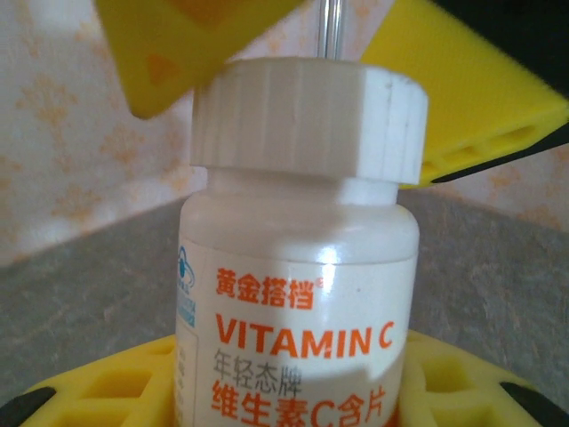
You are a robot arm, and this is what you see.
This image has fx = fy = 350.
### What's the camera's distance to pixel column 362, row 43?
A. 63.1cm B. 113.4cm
A

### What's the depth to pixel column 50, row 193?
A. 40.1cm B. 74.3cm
A

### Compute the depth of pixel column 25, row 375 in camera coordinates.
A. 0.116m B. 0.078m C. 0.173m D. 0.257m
D

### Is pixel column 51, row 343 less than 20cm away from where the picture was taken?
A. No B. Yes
A

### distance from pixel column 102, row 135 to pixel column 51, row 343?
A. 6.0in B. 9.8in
B

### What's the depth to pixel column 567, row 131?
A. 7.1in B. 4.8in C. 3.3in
C

